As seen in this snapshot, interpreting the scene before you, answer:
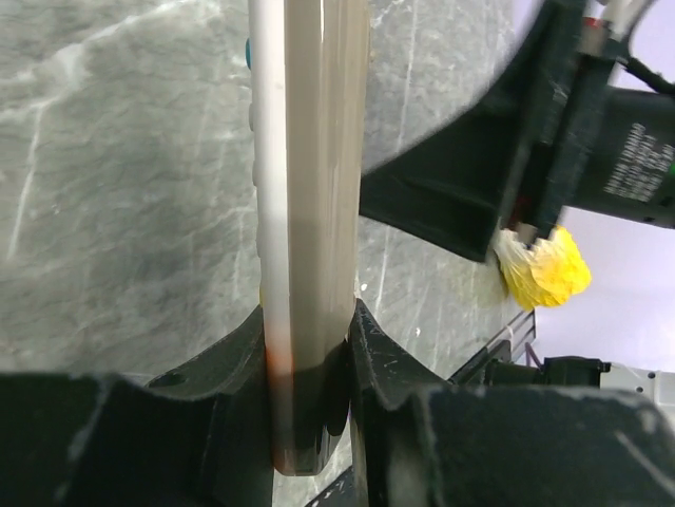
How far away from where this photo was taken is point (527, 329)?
75.7cm

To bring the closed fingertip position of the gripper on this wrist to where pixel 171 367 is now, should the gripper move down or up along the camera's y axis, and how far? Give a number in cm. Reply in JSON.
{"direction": "down", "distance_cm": 3.6}

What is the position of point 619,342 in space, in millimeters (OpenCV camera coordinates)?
(490, 150, 707)

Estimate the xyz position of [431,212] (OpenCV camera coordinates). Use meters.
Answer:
(0.044, -0.020, 0.191)

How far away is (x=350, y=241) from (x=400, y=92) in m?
0.329

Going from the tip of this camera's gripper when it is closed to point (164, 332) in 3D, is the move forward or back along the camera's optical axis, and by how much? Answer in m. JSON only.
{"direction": "forward", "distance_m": 0.048}

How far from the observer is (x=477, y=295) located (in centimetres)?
54.3

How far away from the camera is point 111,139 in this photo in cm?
17.8

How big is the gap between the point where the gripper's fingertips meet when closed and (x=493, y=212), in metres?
0.084

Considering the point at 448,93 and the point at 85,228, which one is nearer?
the point at 85,228

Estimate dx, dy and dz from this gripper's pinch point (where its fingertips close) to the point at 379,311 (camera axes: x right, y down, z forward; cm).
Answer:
(4.2, 2.9, 20.2)

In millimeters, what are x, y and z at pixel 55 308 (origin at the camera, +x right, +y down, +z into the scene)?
(-111, 21, 162)

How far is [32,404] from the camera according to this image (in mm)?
33

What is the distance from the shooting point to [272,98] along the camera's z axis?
0.070 metres

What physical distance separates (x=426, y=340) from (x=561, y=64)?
31.6 cm

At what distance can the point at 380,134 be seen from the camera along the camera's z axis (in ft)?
1.162

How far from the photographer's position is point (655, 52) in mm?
625

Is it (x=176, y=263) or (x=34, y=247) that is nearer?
(x=34, y=247)

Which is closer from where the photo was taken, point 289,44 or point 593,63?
point 289,44

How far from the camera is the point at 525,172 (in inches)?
6.86

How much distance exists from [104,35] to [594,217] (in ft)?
2.478

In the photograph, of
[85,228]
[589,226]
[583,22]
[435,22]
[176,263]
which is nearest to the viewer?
[583,22]

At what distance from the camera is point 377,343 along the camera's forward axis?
3.91 inches

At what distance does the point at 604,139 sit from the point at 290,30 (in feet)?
0.521

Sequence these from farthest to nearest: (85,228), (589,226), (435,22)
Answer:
(589,226), (435,22), (85,228)

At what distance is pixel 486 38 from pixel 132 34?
54.7cm

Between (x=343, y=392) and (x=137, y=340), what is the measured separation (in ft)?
0.400
